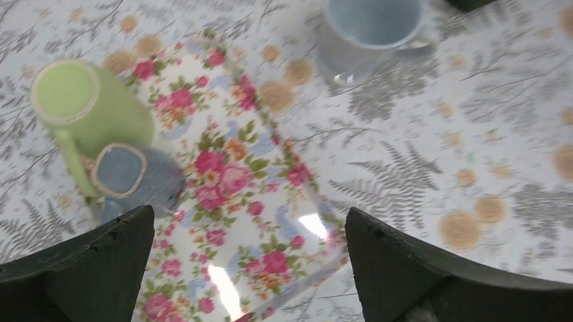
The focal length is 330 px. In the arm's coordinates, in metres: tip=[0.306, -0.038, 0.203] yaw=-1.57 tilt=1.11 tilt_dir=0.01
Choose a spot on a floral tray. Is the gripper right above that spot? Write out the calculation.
Floral tray: pixel (247, 247)
Spot straight below the gripper: (255, 233)
Error right in the image ≈ -0.008 m
Error up in the image ≈ -0.013 m
Image right, in the arm's axes = (cos(yaw), sin(yaw)) = (cos(-1.57), sin(-1.57)) = (0.001, -1.000)
Image up, in the arm's axes = (-sin(yaw), cos(yaw)) = (1.000, 0.001)
Move = error right · image right + error up · image up = -0.008 · (0.001, -1.000) + (-0.013) · (1.000, 0.001) = (-0.013, 0.008) m
New position = tip + move = (0.306, -0.038) + (-0.013, 0.008) = (0.293, -0.030) m
Distance to move = √((-0.013)² + 0.008²) = 0.015 m
Lined up (within 0.02 m)? 0.015 < 0.02, so yes
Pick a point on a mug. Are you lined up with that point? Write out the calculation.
Mug: pixel (93, 114)
Spot straight below the gripper: (255, 233)
Error right in the image ≈ -0.127 m
Error up in the image ≈ 0.088 m
Image right, in the arm's axes = (cos(yaw), sin(yaw)) = (cos(-1.57), sin(-1.57)) = (0.001, -1.000)
Image up, in the arm's axes = (-sin(yaw), cos(yaw)) = (1.000, 0.001)
Move = error right · image right + error up · image up = -0.127 · (0.001, -1.000) + 0.088 · (1.000, 0.001) = (0.088, 0.127) m
New position = tip + move = (0.306, -0.038) + (0.088, 0.127) = (0.394, 0.089) m
Distance to move = √(0.088² + 0.127²) = 0.155 m
Lined up (within 0.02 m)? 0.155 ≥ 0.02, so no
